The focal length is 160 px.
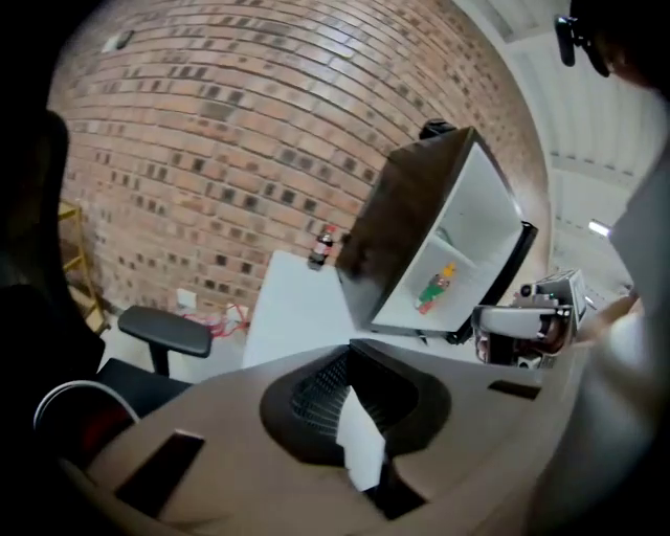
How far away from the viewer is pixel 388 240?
0.336 metres

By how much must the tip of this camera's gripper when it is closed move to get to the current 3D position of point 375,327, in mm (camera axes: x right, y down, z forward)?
(61, 87, 231)

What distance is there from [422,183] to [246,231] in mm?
525

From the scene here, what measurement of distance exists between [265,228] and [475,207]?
0.702 meters

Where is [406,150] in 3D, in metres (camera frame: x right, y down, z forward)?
(0.174, -0.326, 0.372)

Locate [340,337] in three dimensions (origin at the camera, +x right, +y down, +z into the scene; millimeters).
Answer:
(-9, 153, 316)

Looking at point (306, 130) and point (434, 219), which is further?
point (306, 130)

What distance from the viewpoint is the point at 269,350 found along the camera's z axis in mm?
218

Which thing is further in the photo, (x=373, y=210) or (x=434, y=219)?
(x=373, y=210)

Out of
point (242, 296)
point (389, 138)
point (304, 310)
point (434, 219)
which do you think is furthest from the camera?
point (242, 296)

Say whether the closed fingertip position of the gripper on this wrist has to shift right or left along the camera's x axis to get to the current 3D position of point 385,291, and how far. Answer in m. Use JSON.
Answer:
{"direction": "right", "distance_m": 0.071}

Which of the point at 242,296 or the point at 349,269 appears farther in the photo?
the point at 242,296

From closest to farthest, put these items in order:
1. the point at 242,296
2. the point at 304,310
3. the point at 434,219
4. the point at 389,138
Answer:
the point at 434,219
the point at 304,310
the point at 389,138
the point at 242,296

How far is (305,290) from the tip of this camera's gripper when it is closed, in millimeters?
317

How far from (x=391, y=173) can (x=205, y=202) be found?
58.1 cm

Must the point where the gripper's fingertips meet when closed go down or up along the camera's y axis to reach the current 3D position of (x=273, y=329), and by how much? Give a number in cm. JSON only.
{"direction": "down", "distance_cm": 6.1}

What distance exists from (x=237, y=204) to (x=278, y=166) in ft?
0.582

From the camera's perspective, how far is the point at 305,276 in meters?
0.464

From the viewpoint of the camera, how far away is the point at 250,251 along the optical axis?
50.7 centimetres

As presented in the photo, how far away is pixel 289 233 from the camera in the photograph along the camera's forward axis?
1.699ft

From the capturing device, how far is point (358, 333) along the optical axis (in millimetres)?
351

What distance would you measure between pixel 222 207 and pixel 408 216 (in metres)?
0.539

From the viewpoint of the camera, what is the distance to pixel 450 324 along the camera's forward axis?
47.6 centimetres

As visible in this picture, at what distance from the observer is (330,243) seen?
491mm

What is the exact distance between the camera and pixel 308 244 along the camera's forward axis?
553 mm

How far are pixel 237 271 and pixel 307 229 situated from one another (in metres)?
0.310

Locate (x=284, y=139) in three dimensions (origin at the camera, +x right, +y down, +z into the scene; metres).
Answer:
(-0.179, -0.370, 0.377)
